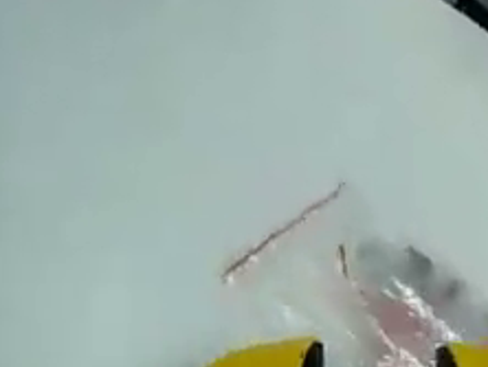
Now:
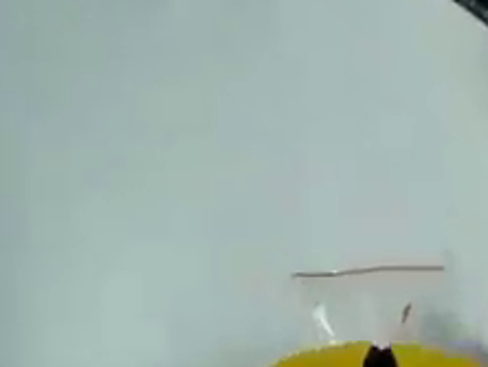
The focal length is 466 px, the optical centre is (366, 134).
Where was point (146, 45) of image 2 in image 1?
[142, 28]
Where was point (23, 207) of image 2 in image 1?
[52, 165]
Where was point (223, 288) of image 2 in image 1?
[232, 228]
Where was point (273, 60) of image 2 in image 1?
[255, 39]
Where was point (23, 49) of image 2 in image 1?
[35, 34]
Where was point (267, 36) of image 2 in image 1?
[247, 18]
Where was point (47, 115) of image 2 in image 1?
[64, 88]
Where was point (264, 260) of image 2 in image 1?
[265, 205]
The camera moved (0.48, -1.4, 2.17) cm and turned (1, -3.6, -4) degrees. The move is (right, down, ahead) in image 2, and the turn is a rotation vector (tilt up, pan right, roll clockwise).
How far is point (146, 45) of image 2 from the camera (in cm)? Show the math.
Match in image 1: (142, 28)
Lens distortion: too large to triangulate
Depth: about 16.8 cm
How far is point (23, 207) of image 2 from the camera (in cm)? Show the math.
Match in image 1: (52, 165)
Lens distortion: too large to triangulate
Depth: about 9.4 cm
